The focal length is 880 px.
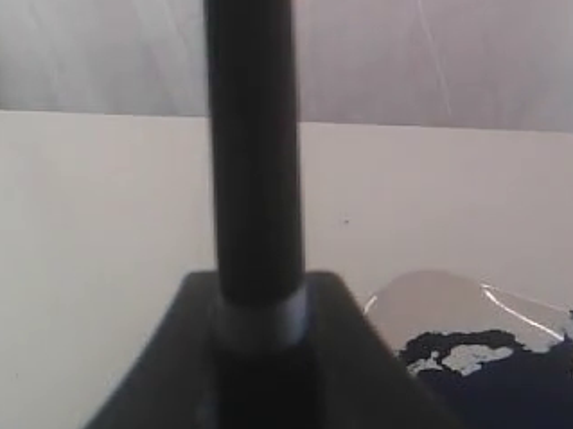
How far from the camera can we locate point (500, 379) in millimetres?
469

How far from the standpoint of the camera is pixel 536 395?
1.491ft

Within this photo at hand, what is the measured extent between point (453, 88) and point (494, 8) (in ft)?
0.32

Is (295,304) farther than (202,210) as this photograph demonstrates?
No

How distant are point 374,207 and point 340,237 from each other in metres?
0.04

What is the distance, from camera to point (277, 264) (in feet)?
0.31

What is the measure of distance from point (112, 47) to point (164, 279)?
0.53 metres

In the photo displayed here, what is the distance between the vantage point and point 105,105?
1.18 m

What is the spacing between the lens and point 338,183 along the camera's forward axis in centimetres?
71.0

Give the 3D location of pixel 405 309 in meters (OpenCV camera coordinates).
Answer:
(0.068, 0.054, 0.529)

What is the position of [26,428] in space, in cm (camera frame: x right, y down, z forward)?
(-15.8, 12.8, 55.0)

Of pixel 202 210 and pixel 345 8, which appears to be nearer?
pixel 202 210

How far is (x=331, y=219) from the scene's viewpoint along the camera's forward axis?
2.175ft

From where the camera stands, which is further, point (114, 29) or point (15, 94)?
point (15, 94)

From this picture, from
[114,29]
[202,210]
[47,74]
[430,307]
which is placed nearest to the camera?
[430,307]

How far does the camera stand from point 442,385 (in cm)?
47.8

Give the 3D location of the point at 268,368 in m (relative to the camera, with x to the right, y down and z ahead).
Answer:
(-0.002, 0.016, 0.097)

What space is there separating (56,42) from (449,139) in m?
0.65

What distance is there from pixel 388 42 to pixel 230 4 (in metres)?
0.77

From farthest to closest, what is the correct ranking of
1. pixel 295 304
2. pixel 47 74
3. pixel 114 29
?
pixel 47 74
pixel 114 29
pixel 295 304

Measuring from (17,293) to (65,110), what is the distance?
597mm

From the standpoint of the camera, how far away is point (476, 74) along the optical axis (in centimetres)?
79.2

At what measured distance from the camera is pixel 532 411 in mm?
447
